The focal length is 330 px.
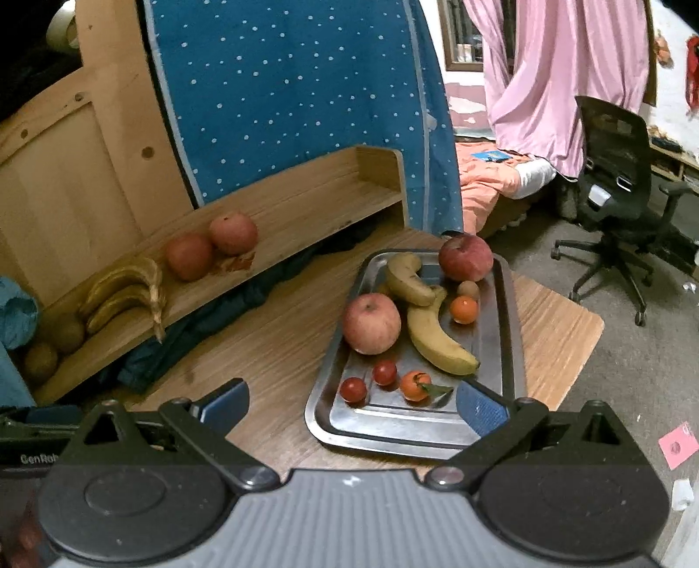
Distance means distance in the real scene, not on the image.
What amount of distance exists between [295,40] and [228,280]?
377mm

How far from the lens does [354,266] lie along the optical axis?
1.585 feet

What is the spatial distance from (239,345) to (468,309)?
28.1cm

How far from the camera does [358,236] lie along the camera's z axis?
1.708 feet

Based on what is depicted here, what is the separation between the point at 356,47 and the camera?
16.00 inches

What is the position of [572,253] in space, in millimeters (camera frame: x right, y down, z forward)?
(1275, -292, 1544)

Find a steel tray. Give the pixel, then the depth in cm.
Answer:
(509, 350), 30.4 cm

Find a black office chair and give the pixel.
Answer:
(621,175)

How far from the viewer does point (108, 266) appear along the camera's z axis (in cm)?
35.2

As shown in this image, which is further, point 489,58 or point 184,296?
point 489,58

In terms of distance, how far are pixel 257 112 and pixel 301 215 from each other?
7.05 inches

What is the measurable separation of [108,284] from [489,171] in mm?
1612

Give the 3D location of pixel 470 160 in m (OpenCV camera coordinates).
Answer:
(0.687, -0.834, 1.667)

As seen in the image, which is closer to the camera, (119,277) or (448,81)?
(119,277)

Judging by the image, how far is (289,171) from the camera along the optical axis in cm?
47.8

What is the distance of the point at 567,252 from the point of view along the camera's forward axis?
155.4 cm

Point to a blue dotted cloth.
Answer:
(296, 96)

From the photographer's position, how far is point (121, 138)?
0.305 metres

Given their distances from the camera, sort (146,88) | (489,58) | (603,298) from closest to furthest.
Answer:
(146,88), (603,298), (489,58)

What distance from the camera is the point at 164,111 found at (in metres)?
0.330
